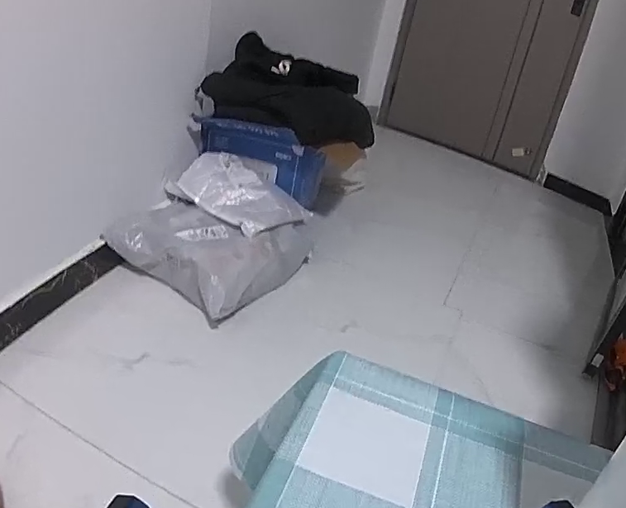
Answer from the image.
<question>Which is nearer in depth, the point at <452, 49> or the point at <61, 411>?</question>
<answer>The point at <61, 411>.</answer>
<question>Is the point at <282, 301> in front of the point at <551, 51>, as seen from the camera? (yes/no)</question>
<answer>Yes.</answer>
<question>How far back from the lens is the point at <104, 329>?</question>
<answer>38 inches.</answer>
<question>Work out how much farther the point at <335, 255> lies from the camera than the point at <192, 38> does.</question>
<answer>9 inches.</answer>
